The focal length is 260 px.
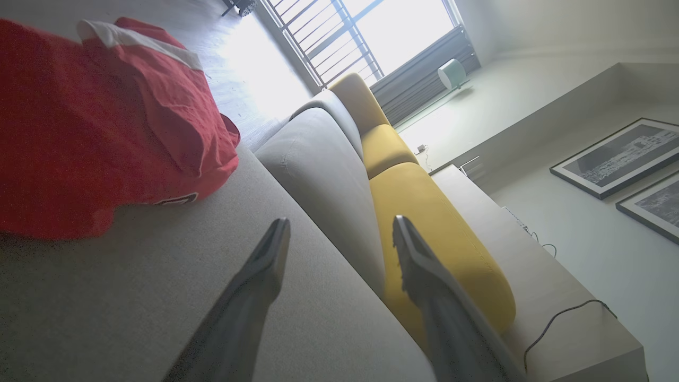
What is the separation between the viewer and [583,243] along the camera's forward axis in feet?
3.64

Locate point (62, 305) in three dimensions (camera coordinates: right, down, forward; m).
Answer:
(-0.171, 0.078, 0.152)

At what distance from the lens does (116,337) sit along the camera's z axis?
0.546 ft

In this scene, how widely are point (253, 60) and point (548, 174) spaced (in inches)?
84.35

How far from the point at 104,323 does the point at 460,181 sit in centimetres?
173.0

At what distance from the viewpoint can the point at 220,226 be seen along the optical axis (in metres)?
0.29

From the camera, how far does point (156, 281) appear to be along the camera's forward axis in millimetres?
206

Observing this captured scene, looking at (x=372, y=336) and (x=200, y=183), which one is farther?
(x=372, y=336)

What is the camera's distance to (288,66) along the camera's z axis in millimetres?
2890

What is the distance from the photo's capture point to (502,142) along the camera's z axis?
5.777 feet

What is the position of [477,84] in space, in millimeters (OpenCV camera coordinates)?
(1432, -990, 2602)

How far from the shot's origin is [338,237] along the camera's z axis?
2.394 ft

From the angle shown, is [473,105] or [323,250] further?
[473,105]

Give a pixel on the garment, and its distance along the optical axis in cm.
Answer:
(95, 133), 16.2 cm

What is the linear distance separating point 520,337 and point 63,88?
111.4cm

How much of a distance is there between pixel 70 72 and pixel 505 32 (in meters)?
3.48

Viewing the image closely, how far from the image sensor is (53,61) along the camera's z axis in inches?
6.05

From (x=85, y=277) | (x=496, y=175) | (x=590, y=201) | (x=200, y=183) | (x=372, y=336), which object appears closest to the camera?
(x=85, y=277)
